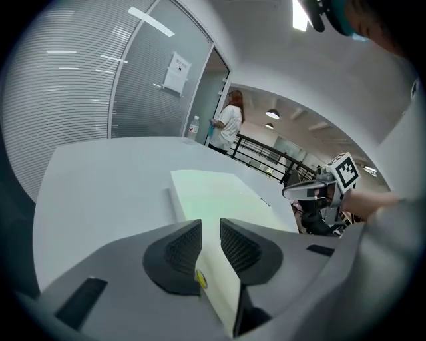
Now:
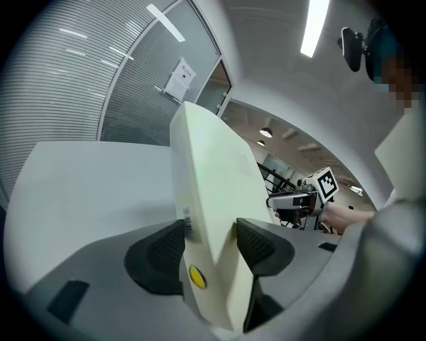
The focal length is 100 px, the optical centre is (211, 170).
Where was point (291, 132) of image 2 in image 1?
[299, 111]
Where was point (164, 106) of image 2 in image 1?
[166, 100]
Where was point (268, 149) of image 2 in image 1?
[277, 131]
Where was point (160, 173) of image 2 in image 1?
[169, 156]
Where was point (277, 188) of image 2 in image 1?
[289, 170]
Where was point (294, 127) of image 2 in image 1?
[302, 106]
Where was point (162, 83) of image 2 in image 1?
[160, 79]
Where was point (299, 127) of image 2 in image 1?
[306, 106]
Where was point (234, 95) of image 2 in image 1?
[234, 79]
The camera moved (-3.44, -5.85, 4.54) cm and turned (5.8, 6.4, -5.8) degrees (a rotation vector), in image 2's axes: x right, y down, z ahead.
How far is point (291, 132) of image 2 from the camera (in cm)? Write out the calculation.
In image 1: (299, 111)
Lens distortion: too large to triangulate
Depth ≈ 387.9 cm
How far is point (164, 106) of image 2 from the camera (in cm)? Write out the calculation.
In image 1: (166, 100)
Lens distortion: too large to triangulate
Depth ≈ 105.3 cm
